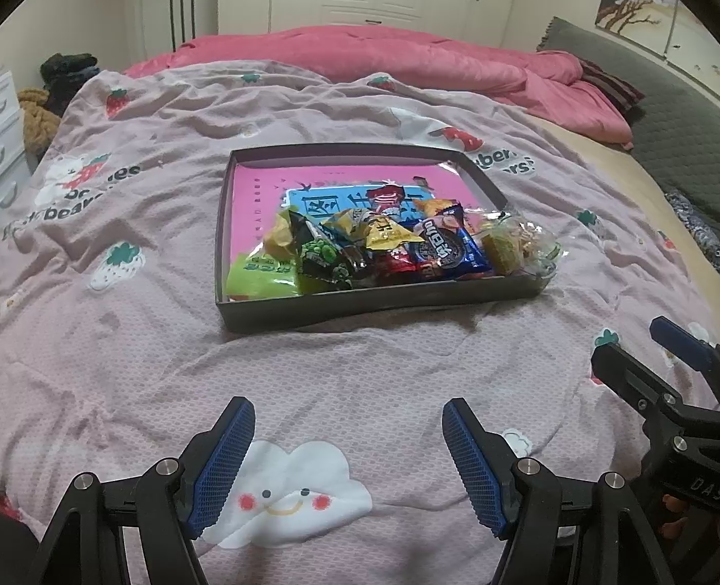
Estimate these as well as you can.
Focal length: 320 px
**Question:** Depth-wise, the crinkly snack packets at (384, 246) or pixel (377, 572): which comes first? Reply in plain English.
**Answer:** I'd say pixel (377, 572).

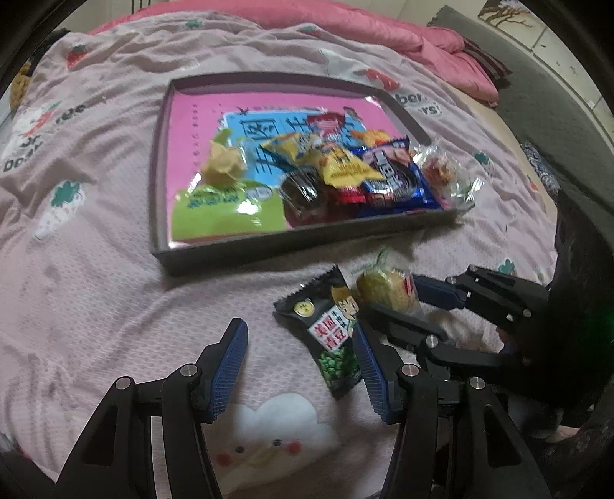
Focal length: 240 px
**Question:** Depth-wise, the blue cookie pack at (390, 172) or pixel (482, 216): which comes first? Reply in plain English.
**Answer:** I'd say the blue cookie pack at (390, 172).

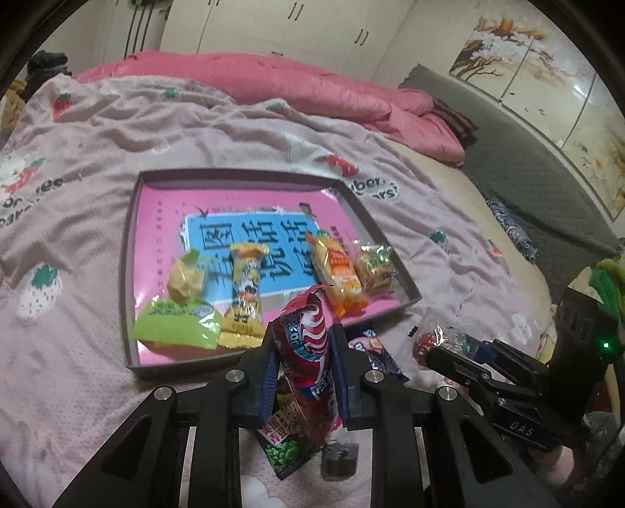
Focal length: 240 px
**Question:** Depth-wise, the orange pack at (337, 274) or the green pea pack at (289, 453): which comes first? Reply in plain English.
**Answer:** I'd say the green pea pack.

